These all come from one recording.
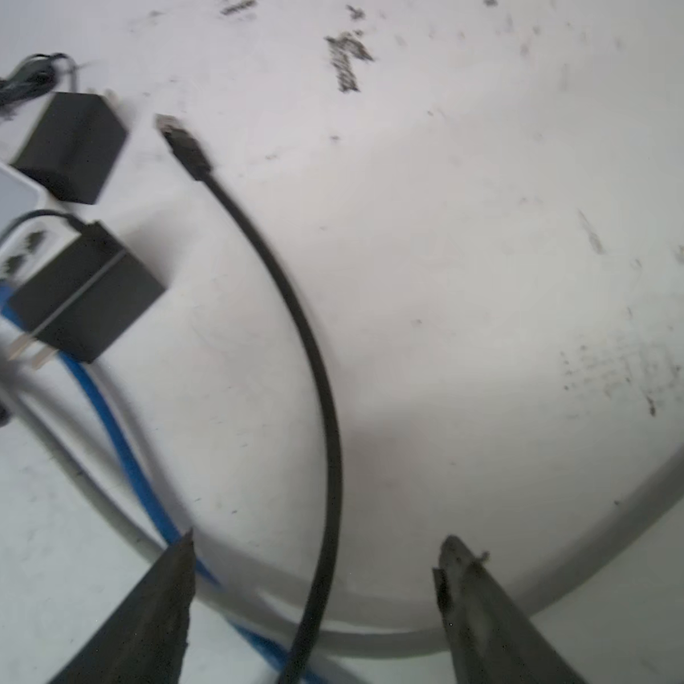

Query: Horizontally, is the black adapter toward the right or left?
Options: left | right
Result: left
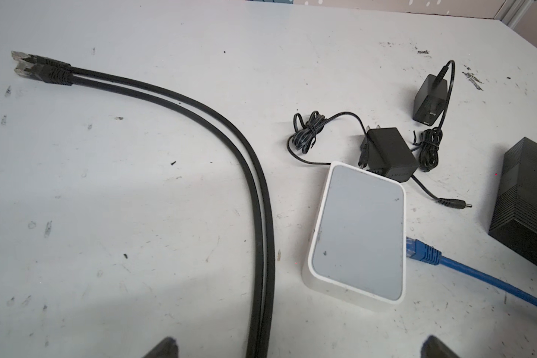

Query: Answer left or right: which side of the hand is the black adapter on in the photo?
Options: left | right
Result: right
